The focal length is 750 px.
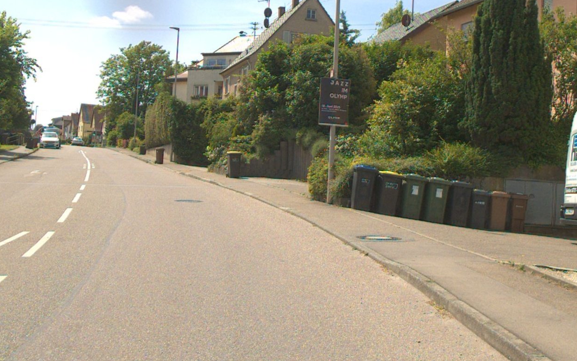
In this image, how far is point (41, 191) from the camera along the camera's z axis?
2335 cm

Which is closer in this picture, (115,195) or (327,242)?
(327,242)

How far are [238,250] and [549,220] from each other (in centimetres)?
1092

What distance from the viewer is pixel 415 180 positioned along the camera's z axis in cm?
1877

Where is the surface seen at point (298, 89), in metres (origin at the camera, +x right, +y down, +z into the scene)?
(0.44, -3.80, 32.74)

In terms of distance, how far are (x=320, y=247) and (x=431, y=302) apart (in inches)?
171

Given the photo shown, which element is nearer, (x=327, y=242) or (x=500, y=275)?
(x=500, y=275)

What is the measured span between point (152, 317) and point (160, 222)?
852 centimetres

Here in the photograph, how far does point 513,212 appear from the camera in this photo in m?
19.1

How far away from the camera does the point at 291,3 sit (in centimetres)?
5974

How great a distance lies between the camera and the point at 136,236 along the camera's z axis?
1331cm

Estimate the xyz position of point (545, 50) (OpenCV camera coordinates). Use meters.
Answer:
(7.36, -3.53, 21.52)

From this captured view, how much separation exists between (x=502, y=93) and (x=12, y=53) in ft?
137

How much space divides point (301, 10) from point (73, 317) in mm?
51346

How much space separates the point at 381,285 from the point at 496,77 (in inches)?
469

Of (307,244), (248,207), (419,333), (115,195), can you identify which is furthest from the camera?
(115,195)

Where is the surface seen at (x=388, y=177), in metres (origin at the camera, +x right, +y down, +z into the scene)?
(2.49, -0.07, 18.78)

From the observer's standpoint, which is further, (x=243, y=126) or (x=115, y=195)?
(x=243, y=126)

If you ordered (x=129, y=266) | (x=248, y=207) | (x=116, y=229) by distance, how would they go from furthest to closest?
(x=248, y=207) > (x=116, y=229) > (x=129, y=266)

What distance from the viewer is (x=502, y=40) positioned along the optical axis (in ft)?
62.8

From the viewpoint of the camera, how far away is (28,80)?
5172cm

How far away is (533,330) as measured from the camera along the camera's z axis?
631 cm

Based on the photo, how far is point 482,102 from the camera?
1962cm
